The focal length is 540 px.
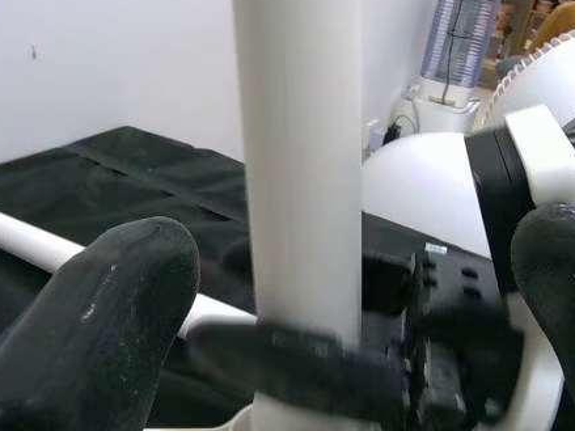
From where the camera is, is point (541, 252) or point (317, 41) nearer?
point (541, 252)

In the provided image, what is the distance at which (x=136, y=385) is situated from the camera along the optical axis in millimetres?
73

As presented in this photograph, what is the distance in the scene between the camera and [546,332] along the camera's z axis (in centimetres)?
9.2

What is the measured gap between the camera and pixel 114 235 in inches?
3.34

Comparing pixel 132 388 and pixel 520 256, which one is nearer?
pixel 132 388

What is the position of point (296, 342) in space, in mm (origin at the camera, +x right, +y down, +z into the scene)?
(3, 41, 173)

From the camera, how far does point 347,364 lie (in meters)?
0.17

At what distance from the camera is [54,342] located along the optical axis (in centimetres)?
6.2

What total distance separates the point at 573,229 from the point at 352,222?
0.317 ft

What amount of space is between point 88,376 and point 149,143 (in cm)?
66.0

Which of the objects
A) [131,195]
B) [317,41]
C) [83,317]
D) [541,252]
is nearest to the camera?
[83,317]

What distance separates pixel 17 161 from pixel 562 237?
59.6 centimetres

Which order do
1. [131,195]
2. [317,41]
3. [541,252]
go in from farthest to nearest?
[131,195]
[317,41]
[541,252]

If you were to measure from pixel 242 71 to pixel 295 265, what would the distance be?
6.3 cm

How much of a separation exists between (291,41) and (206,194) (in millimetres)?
455

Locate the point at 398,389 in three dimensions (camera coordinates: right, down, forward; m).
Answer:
(0.036, 0.055, 0.171)

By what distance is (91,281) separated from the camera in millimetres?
71

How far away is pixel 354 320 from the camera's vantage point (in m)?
0.19

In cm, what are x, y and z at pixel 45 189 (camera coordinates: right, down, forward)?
(-24.5, -2.7, 55.5)

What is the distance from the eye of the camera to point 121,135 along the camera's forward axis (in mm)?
701

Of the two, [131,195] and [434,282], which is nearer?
[434,282]

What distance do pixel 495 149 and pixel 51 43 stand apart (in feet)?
1.69

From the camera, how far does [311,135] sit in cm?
16.4
